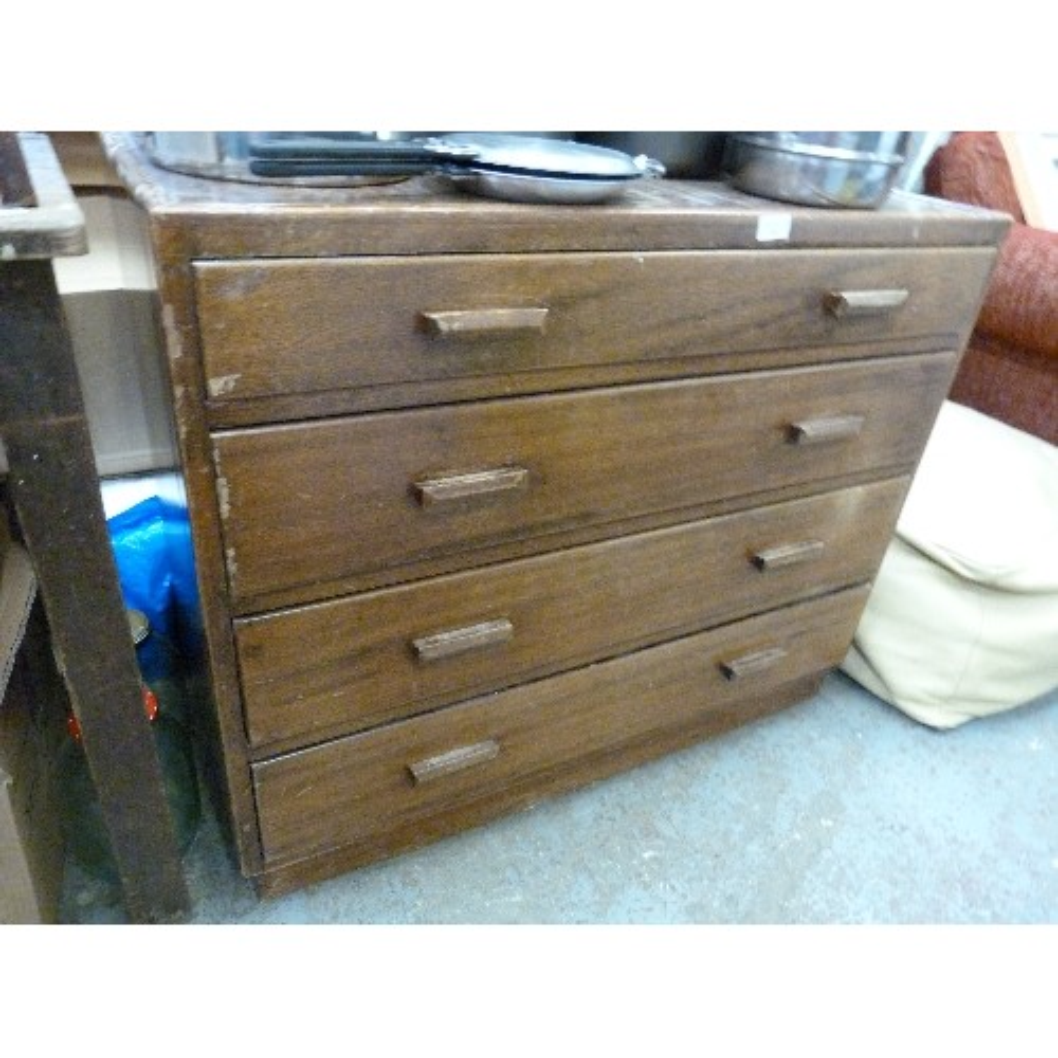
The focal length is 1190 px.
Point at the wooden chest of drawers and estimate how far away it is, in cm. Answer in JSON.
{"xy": [527, 479], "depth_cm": 119.7}
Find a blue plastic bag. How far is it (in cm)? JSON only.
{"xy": [159, 570], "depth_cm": 156.5}
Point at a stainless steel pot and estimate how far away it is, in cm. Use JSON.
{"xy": [817, 166], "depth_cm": 121.1}
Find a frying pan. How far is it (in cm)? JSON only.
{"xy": [466, 163], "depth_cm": 106.9}
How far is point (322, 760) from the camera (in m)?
1.262
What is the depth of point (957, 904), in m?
1.490
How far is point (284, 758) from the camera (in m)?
1.235
